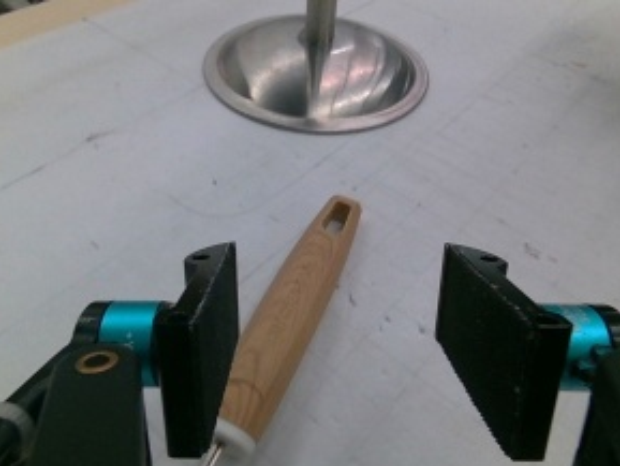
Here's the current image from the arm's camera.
- I need the width of the wooden handle at pixel (275, 338).
- About 0.9 inches
